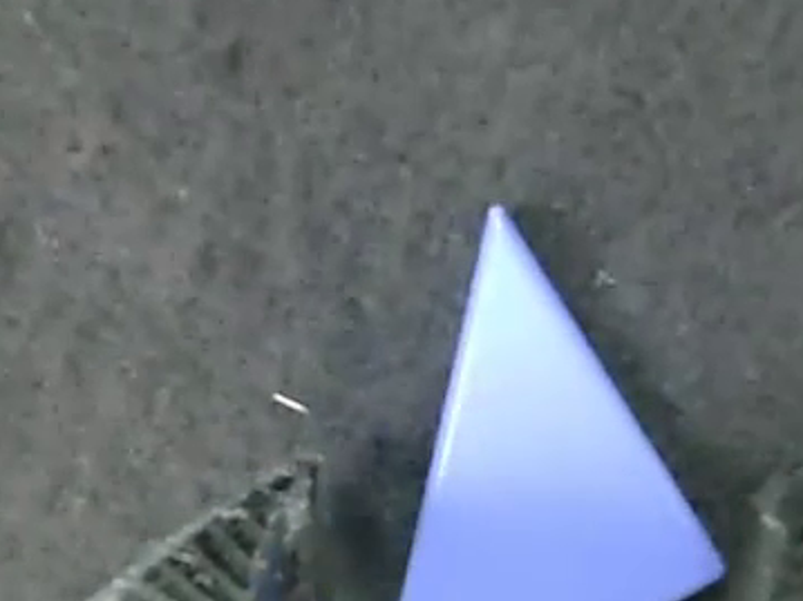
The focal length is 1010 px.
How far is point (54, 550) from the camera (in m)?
0.147
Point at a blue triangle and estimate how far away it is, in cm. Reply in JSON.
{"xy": [558, 535], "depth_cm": 12.4}
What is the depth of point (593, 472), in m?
0.122
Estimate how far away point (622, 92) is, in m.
0.125
